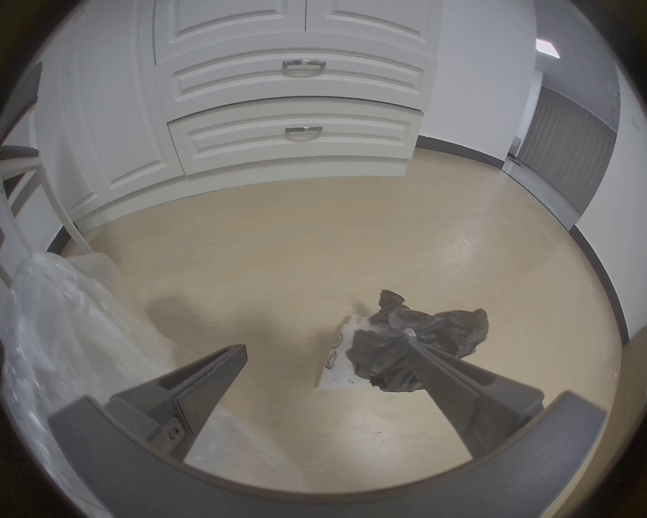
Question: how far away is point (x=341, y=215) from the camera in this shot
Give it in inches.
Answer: 17.5

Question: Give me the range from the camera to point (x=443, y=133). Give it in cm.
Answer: 95.3

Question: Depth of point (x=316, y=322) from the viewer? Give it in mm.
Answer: 266

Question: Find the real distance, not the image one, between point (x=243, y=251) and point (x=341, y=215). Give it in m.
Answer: 0.256

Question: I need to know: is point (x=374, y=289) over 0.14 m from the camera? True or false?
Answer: true

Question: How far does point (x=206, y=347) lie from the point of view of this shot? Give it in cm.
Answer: 22.7

